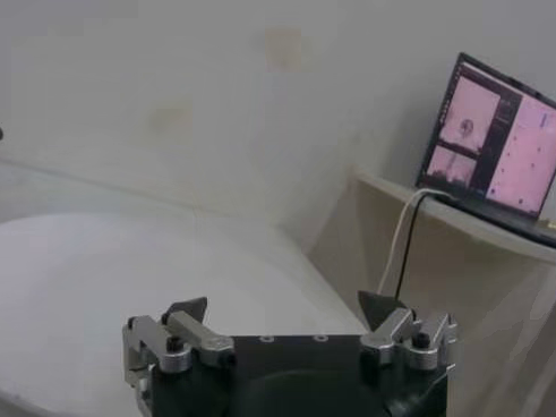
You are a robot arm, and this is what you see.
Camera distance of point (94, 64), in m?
0.602 meters, roughly.
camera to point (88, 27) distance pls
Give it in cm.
58.6 centimeters, roughly.
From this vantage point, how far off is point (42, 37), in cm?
About 57.0 centimeters from the camera.
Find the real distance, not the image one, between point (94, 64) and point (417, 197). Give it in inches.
It's about 22.2 inches.
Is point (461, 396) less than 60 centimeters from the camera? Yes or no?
no
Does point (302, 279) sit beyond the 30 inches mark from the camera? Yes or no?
no
